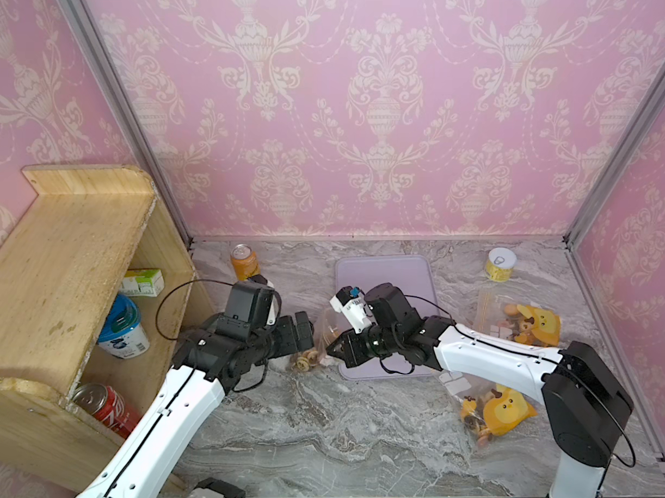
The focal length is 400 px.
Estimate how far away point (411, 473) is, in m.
0.815
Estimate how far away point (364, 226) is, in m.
1.241
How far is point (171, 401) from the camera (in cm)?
47.0
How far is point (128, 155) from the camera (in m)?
0.986
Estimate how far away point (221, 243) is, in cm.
122.6
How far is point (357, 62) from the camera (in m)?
0.865
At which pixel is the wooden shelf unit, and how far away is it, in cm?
(93, 284), 58.2 cm
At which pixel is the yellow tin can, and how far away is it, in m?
(500, 263), 1.094 m
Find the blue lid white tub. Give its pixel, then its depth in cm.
(122, 336), 68.3 cm
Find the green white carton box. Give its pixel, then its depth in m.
(136, 281), 0.793 m
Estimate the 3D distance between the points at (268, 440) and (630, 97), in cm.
111.4
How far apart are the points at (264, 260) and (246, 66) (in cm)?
51.0
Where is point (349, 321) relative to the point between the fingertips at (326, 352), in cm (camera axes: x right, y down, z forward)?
4.8, -7.1, -6.4
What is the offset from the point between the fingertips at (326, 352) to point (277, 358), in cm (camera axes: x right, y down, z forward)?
-7.2, -1.7, -14.5
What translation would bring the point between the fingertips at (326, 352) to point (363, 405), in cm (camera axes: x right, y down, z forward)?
7.6, 13.4, 7.5
